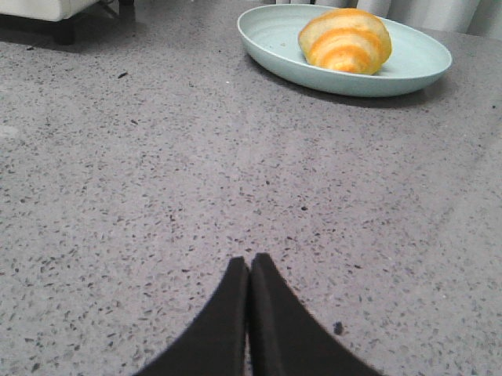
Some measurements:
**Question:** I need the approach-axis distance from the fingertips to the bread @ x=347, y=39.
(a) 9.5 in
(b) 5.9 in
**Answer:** a

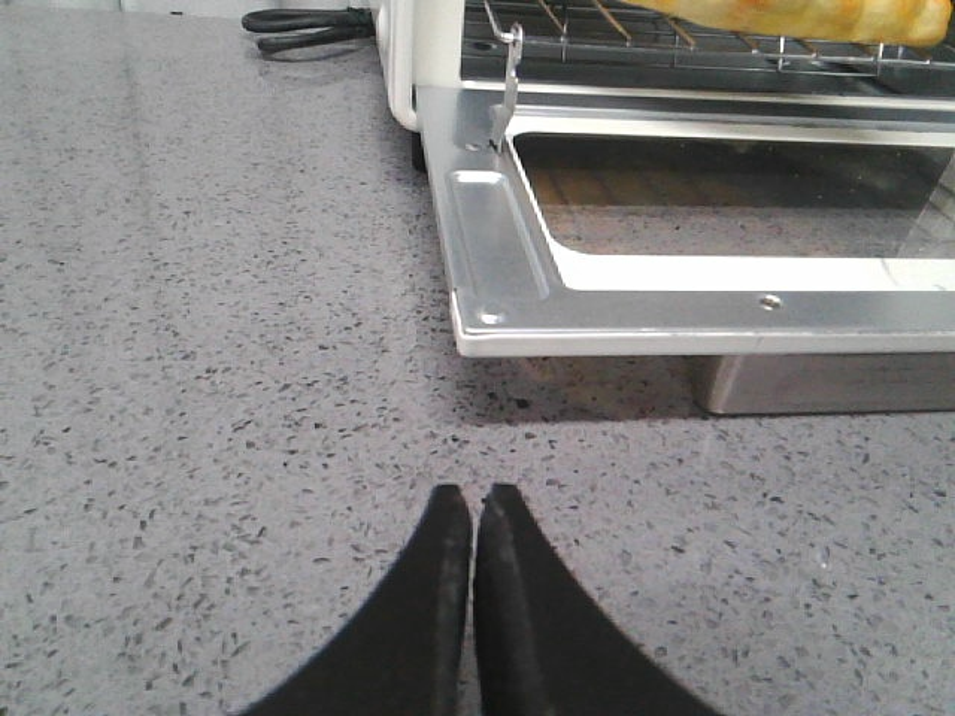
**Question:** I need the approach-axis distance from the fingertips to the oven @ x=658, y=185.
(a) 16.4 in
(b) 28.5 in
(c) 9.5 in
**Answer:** c

